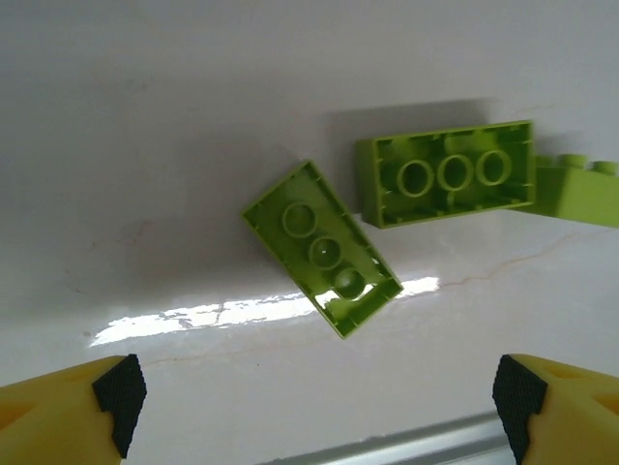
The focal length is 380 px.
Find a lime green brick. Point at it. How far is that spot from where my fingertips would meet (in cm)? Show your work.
Where the fingertips would meet: pixel (316, 373), depth ≈ 9.4 cm
Lime green brick: pixel (574, 193), depth ≈ 14.0 cm
Ahead = object depth - fingertip depth = 14.0 - 9.4 = 4.6 cm
Right of the fingertips ≈ 9.7 cm
Down from the fingertips ≈ -4.9 cm
Total distance = √(ahead² + right² + down²) = √(4.6² + 9.7² + (-4.9)²) = 11.8 cm
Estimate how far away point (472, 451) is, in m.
0.194
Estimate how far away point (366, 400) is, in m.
0.172
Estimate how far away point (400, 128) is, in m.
0.152
